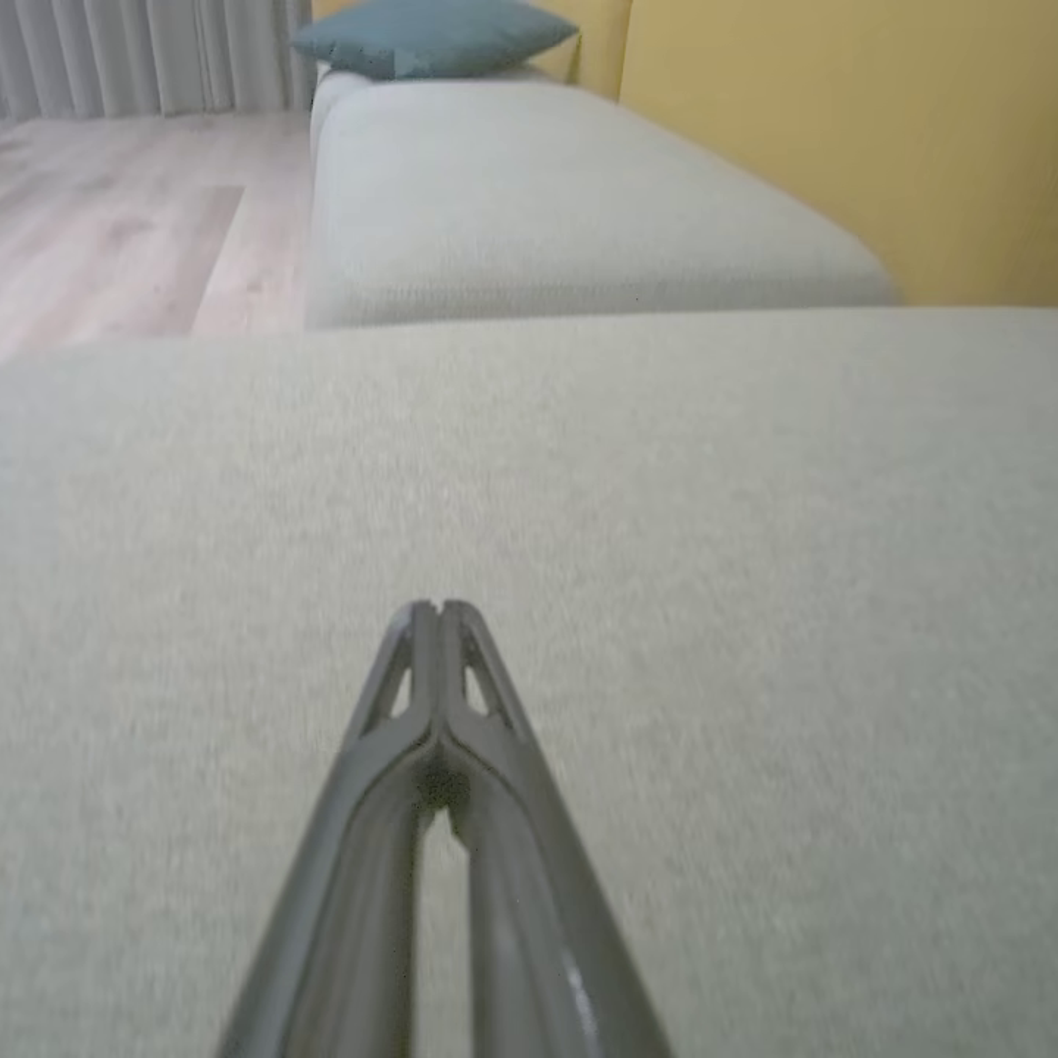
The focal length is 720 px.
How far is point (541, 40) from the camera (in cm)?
154.0
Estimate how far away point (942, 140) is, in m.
0.65
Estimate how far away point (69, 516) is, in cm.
29.9
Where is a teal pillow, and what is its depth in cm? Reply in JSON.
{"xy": [385, 38], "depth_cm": 145.0}
